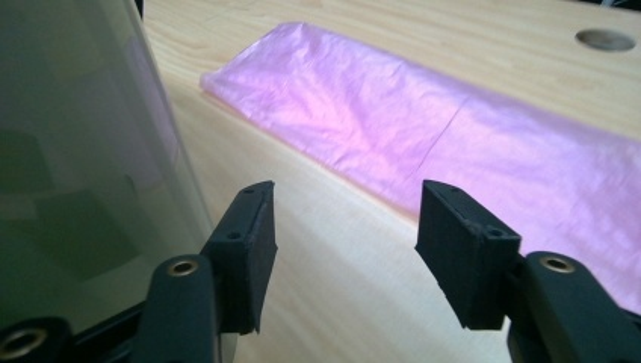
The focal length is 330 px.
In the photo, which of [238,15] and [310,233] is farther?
[238,15]

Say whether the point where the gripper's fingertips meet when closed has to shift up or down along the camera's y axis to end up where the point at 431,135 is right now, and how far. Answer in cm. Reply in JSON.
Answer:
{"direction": "up", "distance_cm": 4.4}

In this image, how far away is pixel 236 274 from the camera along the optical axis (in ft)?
0.232

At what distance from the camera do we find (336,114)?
0.891ft

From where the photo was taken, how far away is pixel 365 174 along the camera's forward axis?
22.5 cm

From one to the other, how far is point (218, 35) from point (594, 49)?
1.303 feet

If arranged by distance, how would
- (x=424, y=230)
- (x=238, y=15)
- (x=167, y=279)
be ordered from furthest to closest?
(x=238, y=15), (x=424, y=230), (x=167, y=279)

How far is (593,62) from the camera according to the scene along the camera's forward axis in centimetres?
29.8

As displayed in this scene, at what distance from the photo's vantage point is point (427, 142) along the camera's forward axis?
241 mm

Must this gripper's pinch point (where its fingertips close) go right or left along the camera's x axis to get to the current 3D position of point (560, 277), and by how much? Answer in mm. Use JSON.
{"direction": "right", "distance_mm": 36}

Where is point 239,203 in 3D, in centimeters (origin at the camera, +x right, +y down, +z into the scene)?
(-2.2, 0.6, 9.0)

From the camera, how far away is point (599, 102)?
26.1 cm

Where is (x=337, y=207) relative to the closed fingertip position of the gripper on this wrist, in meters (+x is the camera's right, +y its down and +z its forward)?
(0.003, 0.008, 0.096)

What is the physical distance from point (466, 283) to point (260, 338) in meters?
0.117

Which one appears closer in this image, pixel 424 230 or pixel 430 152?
pixel 424 230

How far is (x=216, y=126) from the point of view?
0.896 feet

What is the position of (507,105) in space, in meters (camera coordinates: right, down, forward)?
(0.153, -0.063, 0.266)

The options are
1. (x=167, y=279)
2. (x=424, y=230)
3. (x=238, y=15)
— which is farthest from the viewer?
(x=238, y=15)

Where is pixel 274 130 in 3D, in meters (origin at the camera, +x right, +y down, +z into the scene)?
(-0.036, -0.042, 0.263)

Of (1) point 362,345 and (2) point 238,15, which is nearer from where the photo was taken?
(1) point 362,345

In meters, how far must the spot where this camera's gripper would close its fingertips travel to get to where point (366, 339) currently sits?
0.080

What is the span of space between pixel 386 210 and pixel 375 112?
0.099 metres

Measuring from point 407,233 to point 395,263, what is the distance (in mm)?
21

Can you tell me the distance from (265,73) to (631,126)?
0.987 feet

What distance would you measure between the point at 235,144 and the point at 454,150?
16.4 centimetres

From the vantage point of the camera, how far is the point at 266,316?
0.545 feet

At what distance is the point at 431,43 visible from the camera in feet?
1.125
